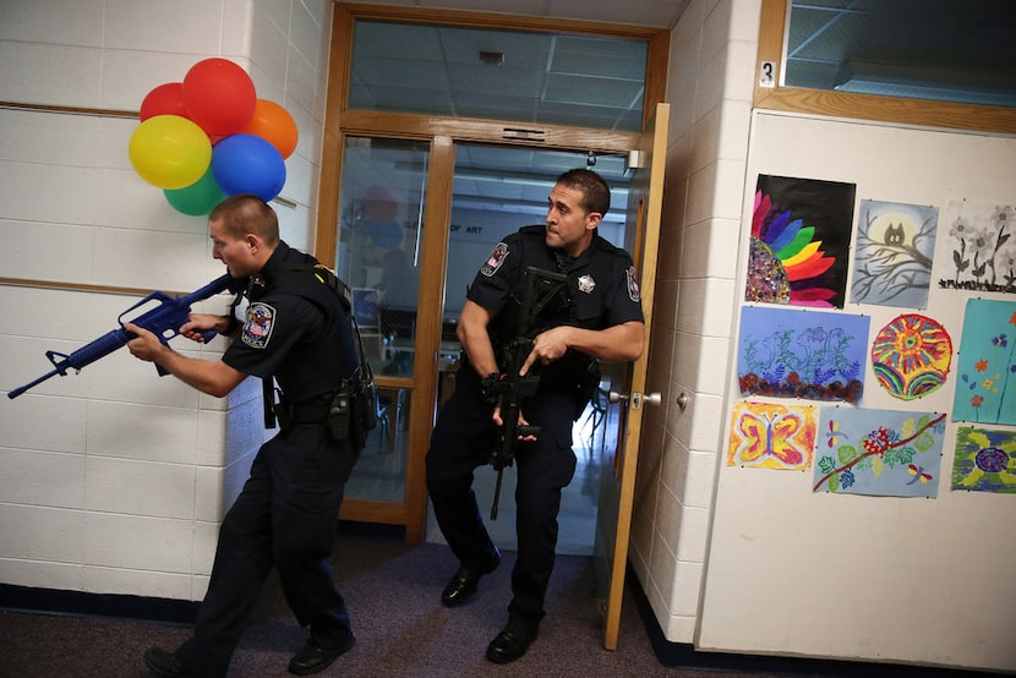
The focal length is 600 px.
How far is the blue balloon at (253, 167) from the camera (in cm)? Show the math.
Opposite edges: (210, 167), (286, 168)
True size: about 22.2 cm
Apparent size = sqrt((286 - 210)^2 + (168 - 167)^2) = 76 px
Depth = focal length * true size / apparent size = 600 * 22.2 / 76 = 175.3 cm
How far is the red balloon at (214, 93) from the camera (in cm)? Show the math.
Opposite edges: (218, 57), (218, 138)
True size: about 23.0 cm
Apparent size = 138 - 57 = 81 px
Depth = focal length * true size / apparent size = 600 * 23.0 / 81 = 170.4 cm
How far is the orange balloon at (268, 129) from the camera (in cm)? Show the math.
Opposite edges: (253, 114), (297, 143)
True size: about 17.0 cm
Apparent size = sqrt((297 - 253)^2 + (143 - 114)^2) = 53 px
Depth = focal length * true size / apparent size = 600 * 17.0 / 53 = 192.5 cm
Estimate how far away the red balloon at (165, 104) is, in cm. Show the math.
Opposite edges: (139, 111), (185, 111)
True size: about 13.6 cm
Apparent size = 185 - 139 = 46 px
Depth = focal length * true size / apparent size = 600 * 13.6 / 46 = 177.4 cm
